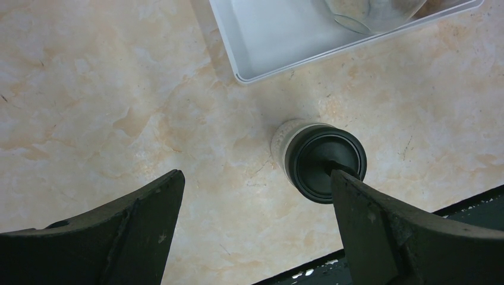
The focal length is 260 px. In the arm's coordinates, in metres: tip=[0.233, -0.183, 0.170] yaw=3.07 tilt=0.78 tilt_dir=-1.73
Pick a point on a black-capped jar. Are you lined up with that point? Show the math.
Black-capped jar: at (324, 163)
Where the gripper would land, going straight down: (245, 146)
Error right in the picture: about 0.056 m
Error up in the picture: about -0.002 m
Picture right, in the arm's axes = (cos(yaw), sin(yaw)) = (cos(3.07), sin(3.07)) = (-0.997, 0.072)
Picture up, in the arm's axes = (-sin(yaw), cos(yaw)) = (-0.072, -0.997)
Move = error right * picture right + error up * picture up = 0.056 * (-0.997, 0.072) + (-0.002) * (-0.072, -0.997) = (-0.056, 0.006) m
Goal = tip + move = (0.233, -0.183) + (-0.056, 0.006) = (0.177, -0.177) m
Length of the move = sqrt((-0.056)^2 + 0.006^2) = 0.056 m
Lined up (within 0.02 m)? 0.056 >= 0.02, so no
